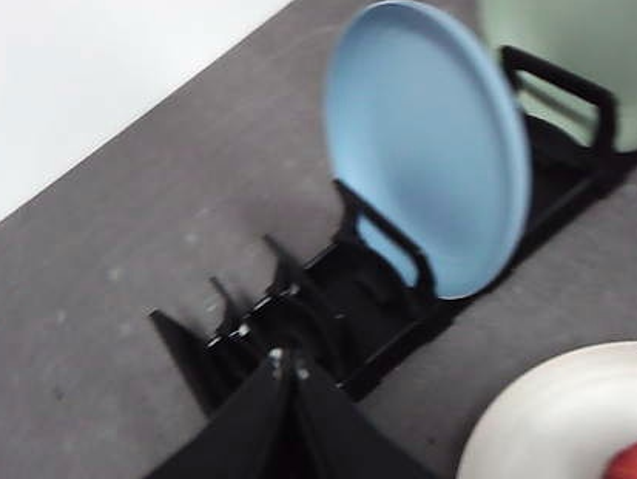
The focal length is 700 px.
- How far back from the lens is the rack at (293,311)? Answer in a sentence.
- The depth of the rack at (293,311) is 534 millimetres.
- Depth-wise, which is further back, the spot at (93,289) or the plate at (554,427)? Answer in a sentence.
- Between the spot at (93,289) and the plate at (554,427), the more distant from the lens is the spot at (93,289).
- Is it the case that the spot at (628,16) is closer to the camera than the spot at (187,274)?
- yes
